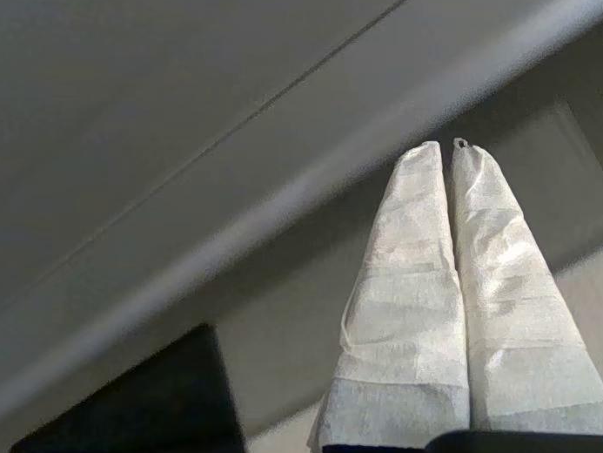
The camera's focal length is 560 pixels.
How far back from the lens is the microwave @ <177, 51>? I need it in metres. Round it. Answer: The depth is 0.18 metres.
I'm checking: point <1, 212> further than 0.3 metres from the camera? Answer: no
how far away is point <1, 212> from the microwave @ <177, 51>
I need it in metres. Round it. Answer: Just about 0.10 metres.
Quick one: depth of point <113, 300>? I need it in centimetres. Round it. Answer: Approximately 17 centimetres.
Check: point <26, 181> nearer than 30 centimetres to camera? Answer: yes
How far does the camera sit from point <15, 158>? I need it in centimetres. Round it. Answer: 23 centimetres, roughly.
